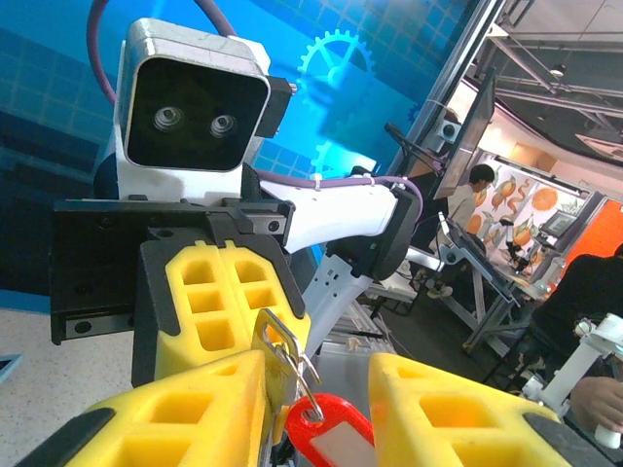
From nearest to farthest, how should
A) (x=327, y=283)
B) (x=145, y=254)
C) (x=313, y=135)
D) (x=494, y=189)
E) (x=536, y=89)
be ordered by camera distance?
1. (x=145, y=254)
2. (x=327, y=283)
3. (x=313, y=135)
4. (x=494, y=189)
5. (x=536, y=89)

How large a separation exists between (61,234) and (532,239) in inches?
177.58

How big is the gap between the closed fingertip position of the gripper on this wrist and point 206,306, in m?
0.046

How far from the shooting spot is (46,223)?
2.061ft

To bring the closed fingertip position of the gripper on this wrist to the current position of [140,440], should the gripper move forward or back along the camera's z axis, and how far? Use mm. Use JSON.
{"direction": "back", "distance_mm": 35}

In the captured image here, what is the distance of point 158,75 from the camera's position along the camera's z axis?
0.350 ft

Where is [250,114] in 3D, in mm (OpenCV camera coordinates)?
(-21, -41, 131)

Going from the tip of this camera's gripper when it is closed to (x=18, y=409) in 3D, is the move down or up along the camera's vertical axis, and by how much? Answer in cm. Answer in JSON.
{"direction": "down", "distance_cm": 19.0}

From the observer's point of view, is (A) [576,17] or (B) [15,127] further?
(A) [576,17]

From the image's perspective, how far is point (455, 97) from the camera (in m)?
0.761

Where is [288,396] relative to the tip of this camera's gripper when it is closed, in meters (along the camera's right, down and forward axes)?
(-0.007, 0.008, 0.005)

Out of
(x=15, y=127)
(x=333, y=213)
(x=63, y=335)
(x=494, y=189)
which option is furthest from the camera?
(x=494, y=189)

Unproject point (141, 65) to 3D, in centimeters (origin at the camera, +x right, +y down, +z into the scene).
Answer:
(-4.7, -4.6, 10.3)

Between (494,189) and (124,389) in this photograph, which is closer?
(124,389)

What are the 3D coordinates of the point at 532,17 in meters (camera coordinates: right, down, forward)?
(2.427, -2.356, 4.106)

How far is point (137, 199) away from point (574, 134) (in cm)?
604.1

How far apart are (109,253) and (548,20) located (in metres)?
5.256

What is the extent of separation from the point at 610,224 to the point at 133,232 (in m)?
4.281

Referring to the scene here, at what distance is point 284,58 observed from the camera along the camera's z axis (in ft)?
2.107

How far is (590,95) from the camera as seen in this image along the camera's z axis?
446.4 cm

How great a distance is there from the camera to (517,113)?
4.944 meters

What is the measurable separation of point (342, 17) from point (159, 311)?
26.32 inches

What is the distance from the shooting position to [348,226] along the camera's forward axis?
0.389 metres

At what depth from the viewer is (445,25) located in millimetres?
715

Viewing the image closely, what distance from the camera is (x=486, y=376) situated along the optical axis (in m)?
3.067

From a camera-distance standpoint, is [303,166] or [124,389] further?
[303,166]

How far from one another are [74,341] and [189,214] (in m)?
0.598
